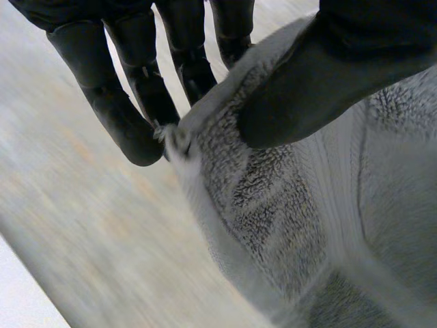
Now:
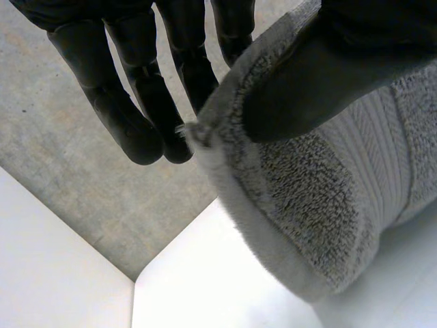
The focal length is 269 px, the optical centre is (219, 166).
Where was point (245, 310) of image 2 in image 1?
out of view
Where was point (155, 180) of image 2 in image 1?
[229, 312]
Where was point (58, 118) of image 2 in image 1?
[115, 232]
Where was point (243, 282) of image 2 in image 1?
out of view
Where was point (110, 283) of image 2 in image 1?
out of view
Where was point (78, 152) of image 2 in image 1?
[134, 274]
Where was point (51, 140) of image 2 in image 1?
[105, 259]
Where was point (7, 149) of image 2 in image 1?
[59, 272]
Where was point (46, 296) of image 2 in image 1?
out of view
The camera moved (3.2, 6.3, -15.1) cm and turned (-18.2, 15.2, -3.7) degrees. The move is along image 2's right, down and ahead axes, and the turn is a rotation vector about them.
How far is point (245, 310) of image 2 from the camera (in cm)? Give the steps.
Match in image 1: out of view, so can't triangulate
Depth by eye ≈ 33.4 cm
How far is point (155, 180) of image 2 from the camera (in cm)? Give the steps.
Match in image 1: (229, 312)
Lens distortion: small
Without the rotation = (229, 312) rotated by (18.2, -15.2, 3.7) degrees = (153, 215)
Shift in y = 215 − 180 = 35 px
Pixels from centre = 215 − 166 = 49 px
Depth = (focal length × move down − pixels from centre × move ahead) / shift = (269 × 6.3 − 49 × (-15.1)) / 35 = (1694.7 − (-739.9)) / 35 = 2434.6 / 35 = 69.6 cm
